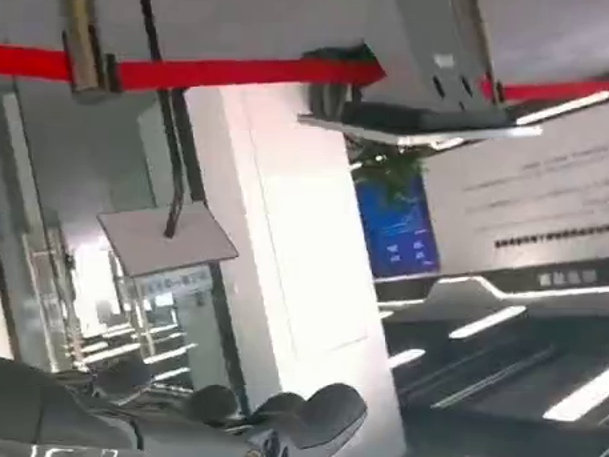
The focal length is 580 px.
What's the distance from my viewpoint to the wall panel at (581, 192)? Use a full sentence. From where the picture was taken, the wall panel at (581, 192) is about 23.8 feet away.
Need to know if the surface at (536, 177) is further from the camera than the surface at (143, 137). yes
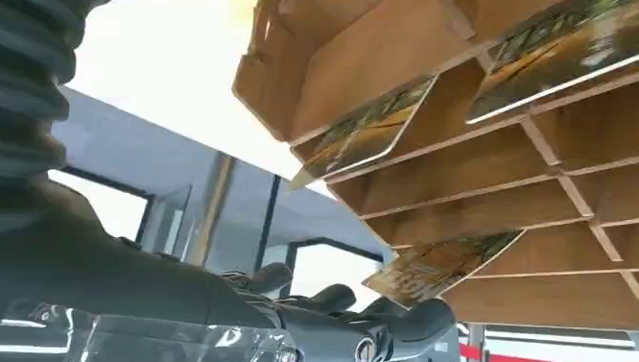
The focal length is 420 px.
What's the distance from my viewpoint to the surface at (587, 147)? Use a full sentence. From where the picture was taken, the surface at (587, 147) is about 0.4 feet away.
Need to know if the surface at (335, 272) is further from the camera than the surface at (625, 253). yes
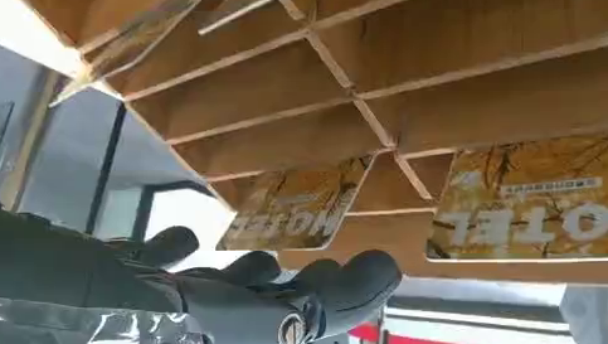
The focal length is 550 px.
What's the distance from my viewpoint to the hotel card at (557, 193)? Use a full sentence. From where the picture was taken, the hotel card at (557, 193) is about 0.4 feet away.
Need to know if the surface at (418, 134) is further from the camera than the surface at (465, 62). yes
